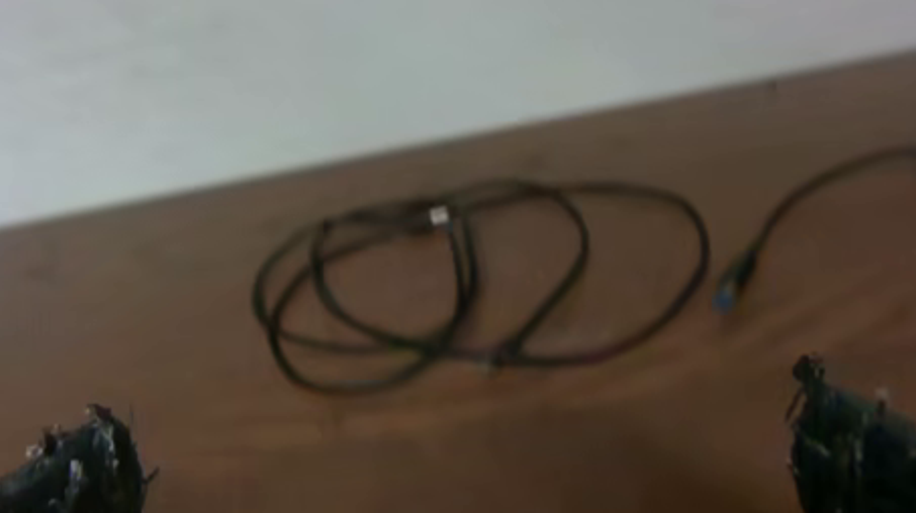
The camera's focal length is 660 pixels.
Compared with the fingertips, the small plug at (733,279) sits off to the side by 16.2 cm right.
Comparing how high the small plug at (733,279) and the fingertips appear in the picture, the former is higher.
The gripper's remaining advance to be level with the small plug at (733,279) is 25.7 cm.
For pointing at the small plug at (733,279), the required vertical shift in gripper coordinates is down.
